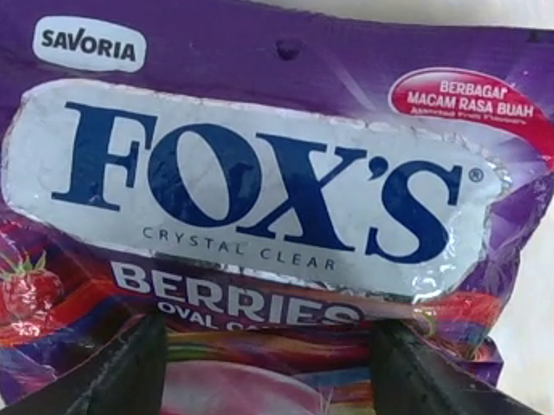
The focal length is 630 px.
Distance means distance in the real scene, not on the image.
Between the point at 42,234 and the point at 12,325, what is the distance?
0.92 inches

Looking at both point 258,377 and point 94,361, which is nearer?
point 94,361

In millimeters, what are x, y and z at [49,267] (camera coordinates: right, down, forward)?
(-46, 12, 126)

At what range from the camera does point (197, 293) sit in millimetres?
125

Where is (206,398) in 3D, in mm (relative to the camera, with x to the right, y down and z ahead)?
(-15, 42, 135)

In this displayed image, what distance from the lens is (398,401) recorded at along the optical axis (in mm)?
114

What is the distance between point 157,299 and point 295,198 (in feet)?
0.117

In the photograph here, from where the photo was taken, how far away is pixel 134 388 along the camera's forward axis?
0.115 m

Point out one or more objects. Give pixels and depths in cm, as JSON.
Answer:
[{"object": "purple packet", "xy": [272, 187], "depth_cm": 11.8}]

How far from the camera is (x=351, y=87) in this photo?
0.389 feet

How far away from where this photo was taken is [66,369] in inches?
5.23

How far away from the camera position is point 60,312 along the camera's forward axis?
0.422 feet

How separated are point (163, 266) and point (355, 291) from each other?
0.124 ft

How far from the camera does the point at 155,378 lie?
13.2cm

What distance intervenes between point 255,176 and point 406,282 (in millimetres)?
36

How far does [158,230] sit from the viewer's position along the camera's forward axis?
120 millimetres
